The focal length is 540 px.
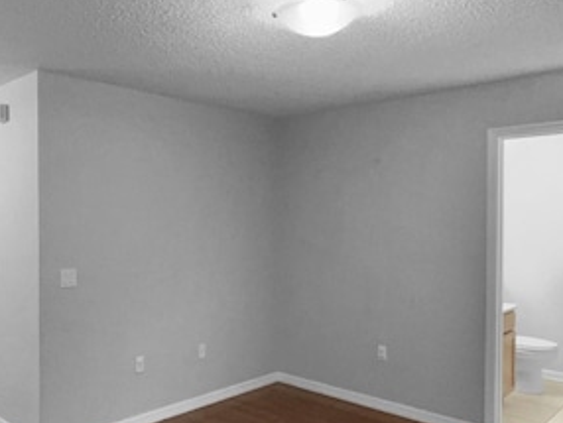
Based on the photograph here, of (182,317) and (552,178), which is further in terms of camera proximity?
(552,178)

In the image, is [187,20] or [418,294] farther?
[418,294]

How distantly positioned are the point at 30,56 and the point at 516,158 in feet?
15.4

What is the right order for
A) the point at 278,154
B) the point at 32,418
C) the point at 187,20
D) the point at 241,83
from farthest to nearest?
the point at 278,154, the point at 241,83, the point at 32,418, the point at 187,20

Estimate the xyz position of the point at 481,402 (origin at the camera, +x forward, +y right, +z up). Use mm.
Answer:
(3899, 1364, -1359)

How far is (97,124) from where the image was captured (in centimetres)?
362

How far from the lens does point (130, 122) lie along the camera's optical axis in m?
3.85

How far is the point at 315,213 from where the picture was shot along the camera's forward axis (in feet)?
15.9

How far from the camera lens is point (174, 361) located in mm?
4067

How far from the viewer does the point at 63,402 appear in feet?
10.8

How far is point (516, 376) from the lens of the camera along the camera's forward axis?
16.4 feet

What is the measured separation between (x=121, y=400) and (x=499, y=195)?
2998mm

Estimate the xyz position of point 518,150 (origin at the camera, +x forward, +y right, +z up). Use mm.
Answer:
(5762, 2276, 567)

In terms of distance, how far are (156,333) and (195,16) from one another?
2.36 meters

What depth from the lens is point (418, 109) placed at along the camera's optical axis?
14.1 ft

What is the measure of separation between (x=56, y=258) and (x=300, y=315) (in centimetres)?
236

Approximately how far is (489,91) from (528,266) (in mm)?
2496

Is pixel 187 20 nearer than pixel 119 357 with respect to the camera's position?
Yes

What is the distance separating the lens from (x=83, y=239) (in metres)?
3.49

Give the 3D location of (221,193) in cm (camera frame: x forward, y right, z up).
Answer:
(457, -55, 14)

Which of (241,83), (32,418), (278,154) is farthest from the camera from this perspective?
(278,154)

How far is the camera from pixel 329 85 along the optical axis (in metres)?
4.00

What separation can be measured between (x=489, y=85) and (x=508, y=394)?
2663 mm
